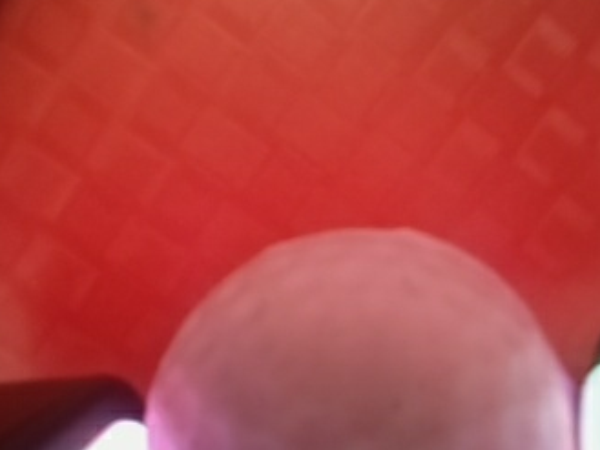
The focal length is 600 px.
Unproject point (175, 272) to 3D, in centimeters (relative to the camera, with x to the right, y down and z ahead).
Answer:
(-1.7, 0.7, 8.5)

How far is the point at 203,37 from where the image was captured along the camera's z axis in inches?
3.17

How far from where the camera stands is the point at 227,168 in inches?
3.27

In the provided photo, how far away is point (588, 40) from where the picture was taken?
3.13 inches

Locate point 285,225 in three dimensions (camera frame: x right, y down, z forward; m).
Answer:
(-0.002, 0.000, 0.084)

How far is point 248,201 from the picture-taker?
84 mm

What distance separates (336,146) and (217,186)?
0.056 ft

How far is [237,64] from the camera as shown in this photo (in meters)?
0.08

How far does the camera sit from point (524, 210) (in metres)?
0.08

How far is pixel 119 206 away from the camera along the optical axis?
8.4 centimetres

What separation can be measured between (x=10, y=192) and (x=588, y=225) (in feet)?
0.26

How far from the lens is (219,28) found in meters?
0.08

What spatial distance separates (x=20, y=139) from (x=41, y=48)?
12mm

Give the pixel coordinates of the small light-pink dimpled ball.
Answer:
(362, 430)

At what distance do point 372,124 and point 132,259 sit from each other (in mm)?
38
